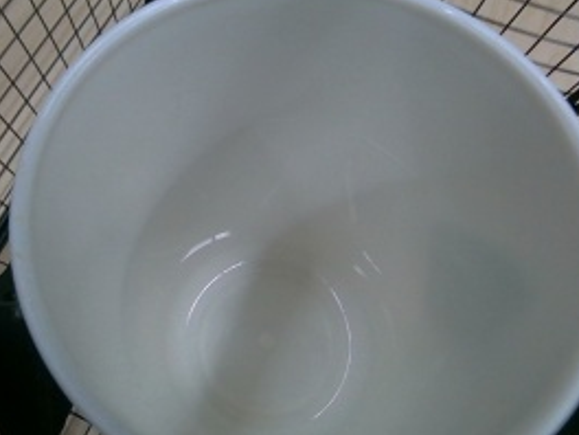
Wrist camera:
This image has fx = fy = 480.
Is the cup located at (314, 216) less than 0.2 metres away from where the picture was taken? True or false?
True.
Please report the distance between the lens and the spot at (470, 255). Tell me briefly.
0.091 metres, roughly.
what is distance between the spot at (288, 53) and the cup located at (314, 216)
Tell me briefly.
About 0.042 metres apart.
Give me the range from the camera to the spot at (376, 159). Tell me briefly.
About 0.099 metres from the camera.
